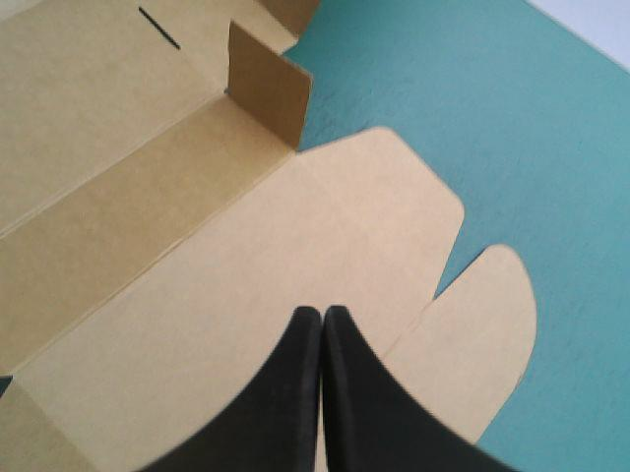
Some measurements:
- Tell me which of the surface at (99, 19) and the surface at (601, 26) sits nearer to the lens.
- Pretty sure it's the surface at (99, 19).
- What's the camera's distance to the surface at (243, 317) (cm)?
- Close to 39.6 cm.
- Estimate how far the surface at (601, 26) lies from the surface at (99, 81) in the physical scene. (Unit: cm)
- Straight line: 56.7 cm.
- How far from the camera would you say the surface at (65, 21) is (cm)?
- Approximately 45.4 cm.
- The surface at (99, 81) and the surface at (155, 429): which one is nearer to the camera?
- The surface at (155, 429), it seems.
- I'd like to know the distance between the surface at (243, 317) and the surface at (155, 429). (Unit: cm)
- Roughly 10.1 cm in a straight line.
